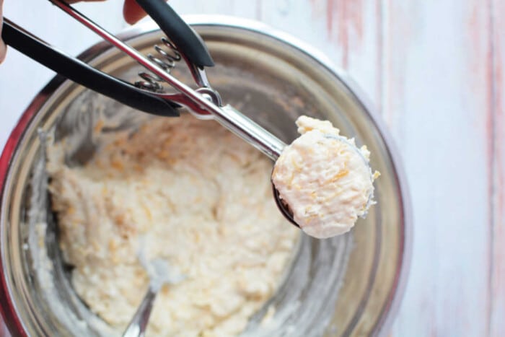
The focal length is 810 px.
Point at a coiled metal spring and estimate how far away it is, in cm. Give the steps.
Location: (163, 63)
Edges: (146, 89), (172, 44)
Apparent size = sqrt((172 - 146)^2 + (89 - 44)^2) = 52 px
Physical size: about 2.4 cm
Distance from the camera = focal length * physical size / apparent size = 810 * 2.4 / 52 = 37.4 cm
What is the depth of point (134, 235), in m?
0.454
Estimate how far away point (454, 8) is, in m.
0.489
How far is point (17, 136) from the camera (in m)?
0.383
